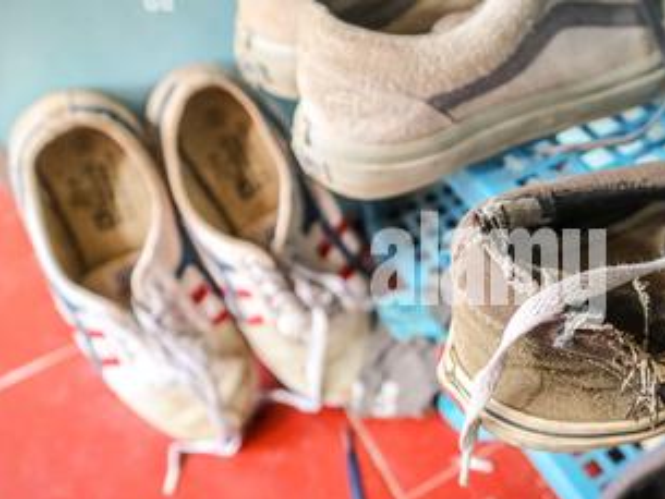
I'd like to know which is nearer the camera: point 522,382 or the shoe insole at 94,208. point 522,382
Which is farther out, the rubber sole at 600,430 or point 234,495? point 234,495
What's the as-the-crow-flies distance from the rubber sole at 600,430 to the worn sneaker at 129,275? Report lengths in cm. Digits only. 36.4
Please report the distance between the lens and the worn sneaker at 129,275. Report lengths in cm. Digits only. 76.5
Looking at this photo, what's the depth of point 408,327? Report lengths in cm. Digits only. 82.5
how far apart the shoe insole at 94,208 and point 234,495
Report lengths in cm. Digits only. 20.7
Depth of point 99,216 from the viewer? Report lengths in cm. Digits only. 76.3
